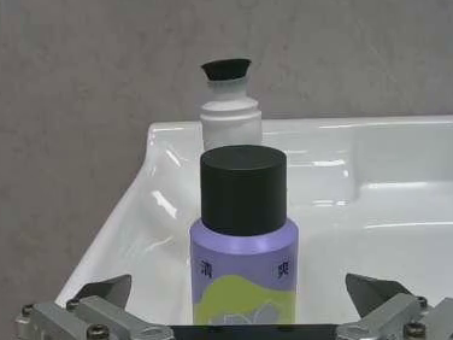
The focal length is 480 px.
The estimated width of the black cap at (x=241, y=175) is 33 mm.
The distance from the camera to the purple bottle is 183 mm.
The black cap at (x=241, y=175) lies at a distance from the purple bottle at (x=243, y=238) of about 25 mm.
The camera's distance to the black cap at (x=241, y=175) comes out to 175 mm.
